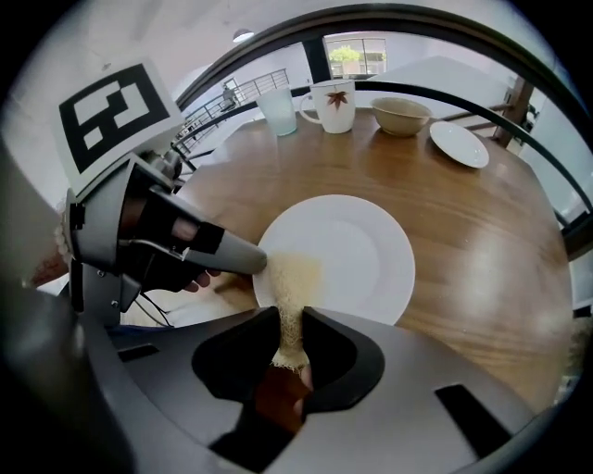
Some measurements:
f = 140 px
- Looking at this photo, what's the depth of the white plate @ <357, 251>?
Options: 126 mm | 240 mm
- 126 mm
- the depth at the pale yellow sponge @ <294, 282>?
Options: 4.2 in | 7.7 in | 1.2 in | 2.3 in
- 4.2 in
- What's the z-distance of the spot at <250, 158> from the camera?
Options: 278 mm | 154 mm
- 278 mm
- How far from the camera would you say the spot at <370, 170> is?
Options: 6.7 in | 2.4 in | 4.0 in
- 6.7 in
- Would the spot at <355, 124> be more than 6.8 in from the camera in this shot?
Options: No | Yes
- Yes
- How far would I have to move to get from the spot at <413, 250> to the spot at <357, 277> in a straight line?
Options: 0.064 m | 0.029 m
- 0.064 m
